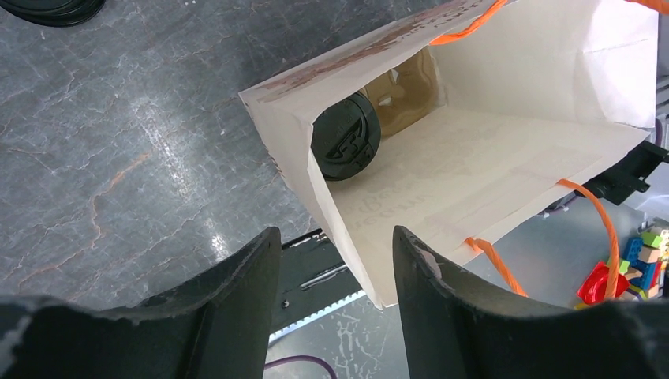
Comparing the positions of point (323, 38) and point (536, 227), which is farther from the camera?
point (536, 227)

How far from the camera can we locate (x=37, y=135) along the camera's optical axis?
328 mm

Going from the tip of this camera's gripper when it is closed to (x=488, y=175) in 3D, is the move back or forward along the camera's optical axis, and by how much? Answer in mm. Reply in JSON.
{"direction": "forward", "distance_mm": 101}

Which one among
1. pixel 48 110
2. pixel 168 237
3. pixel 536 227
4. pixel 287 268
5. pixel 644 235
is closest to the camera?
pixel 48 110

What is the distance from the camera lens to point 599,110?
0.785 feet

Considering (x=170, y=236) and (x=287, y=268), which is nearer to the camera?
(x=170, y=236)

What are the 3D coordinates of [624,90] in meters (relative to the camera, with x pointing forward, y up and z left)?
(0.225, 0.067, -0.189)

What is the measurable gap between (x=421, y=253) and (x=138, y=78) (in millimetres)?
355

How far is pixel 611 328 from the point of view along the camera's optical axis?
33 millimetres

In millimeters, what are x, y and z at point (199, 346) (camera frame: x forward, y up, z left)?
(61, -28, 25)

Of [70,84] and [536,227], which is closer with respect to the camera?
[70,84]

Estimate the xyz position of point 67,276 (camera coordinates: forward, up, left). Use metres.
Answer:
(0.373, -0.095, 0.301)

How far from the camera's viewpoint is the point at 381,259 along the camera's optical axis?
0.21 meters

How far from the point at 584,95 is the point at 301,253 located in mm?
351

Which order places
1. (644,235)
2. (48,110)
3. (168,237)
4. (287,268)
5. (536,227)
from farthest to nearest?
1. (644,235)
2. (536,227)
3. (287,268)
4. (168,237)
5. (48,110)

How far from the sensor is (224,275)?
91mm

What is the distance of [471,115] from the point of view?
1.148 ft

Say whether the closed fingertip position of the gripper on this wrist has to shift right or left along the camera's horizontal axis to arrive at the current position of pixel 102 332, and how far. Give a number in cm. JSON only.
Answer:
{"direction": "left", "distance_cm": 2.7}

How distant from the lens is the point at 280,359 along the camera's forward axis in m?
0.50

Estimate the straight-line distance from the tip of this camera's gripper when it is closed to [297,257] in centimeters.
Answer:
32.5

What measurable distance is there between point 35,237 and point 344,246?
36.8cm

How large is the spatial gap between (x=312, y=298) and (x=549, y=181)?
1.166ft

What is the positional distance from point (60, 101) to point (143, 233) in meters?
0.15

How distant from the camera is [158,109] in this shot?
0.36 m

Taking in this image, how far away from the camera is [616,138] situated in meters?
0.23

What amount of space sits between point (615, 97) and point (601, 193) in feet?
0.93

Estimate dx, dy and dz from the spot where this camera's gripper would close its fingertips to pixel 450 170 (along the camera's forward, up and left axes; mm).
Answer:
(131, 35, -93)
